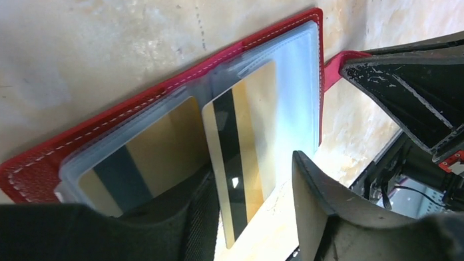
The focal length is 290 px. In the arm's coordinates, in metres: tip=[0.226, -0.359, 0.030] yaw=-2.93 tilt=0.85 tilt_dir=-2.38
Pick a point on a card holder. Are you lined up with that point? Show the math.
Card holder: pixel (171, 87)
Going straight down, the gripper lands at: (251, 153)
Offset right in the picture ≈ -0.036 m
Offset up in the picture ≈ 0.045 m
Picture right, in the arm's axes = (cos(yaw), sin(yaw)) = (cos(-2.93), sin(-2.93)) = (-0.978, -0.210)
Picture up, in the arm's axes = (-sin(yaw), cos(yaw)) = (0.210, -0.978)
Move = offset right × picture right + offset up × picture up = -0.036 × (-0.978, -0.210) + 0.045 × (0.210, -0.978) = (0.045, -0.036) m
Target = tip + move = (0.226, -0.359) + (0.045, -0.036) = (0.271, -0.395) m
Length of the move = √(0.045² + (-0.036)²) = 0.058 m
Lined up (within 0.02 m)? 0.058 ≥ 0.02, so no
